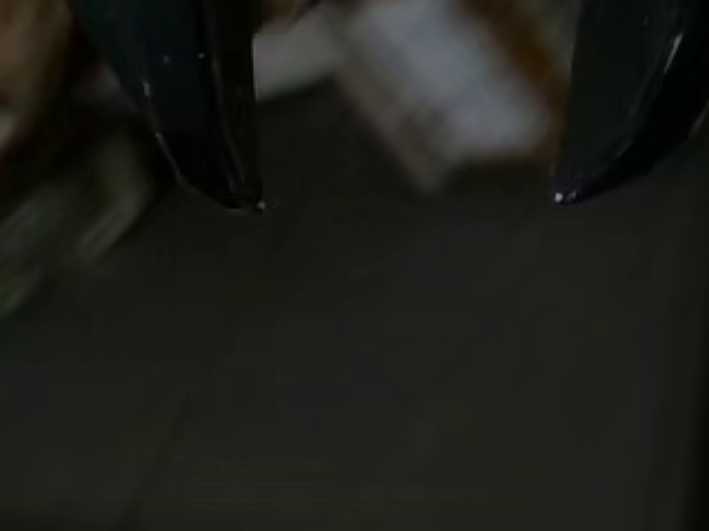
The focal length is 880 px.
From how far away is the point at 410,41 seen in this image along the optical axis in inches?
24.43

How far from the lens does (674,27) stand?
0.082m

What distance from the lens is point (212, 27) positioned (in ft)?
0.263

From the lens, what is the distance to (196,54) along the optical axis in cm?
8.2

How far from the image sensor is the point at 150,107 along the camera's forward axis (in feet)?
0.294

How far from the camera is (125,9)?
7.7 centimetres

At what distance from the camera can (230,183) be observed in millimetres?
101

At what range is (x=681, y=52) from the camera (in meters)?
0.084

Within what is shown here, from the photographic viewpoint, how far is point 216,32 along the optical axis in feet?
0.267
